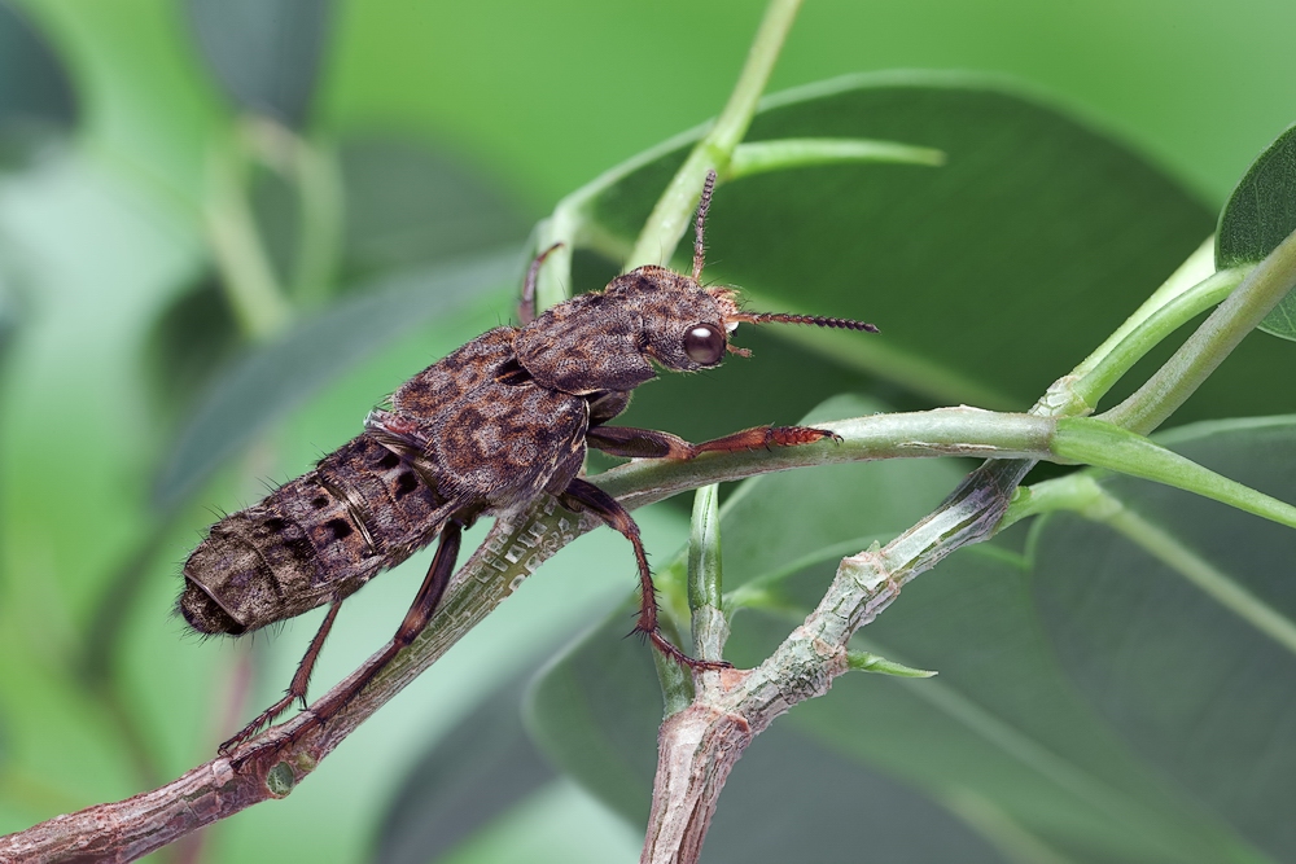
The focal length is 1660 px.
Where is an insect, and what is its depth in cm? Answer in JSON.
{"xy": [478, 463], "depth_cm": 4.0}
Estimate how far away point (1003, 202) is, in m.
0.039
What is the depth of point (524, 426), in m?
0.041
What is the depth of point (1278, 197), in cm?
3.1
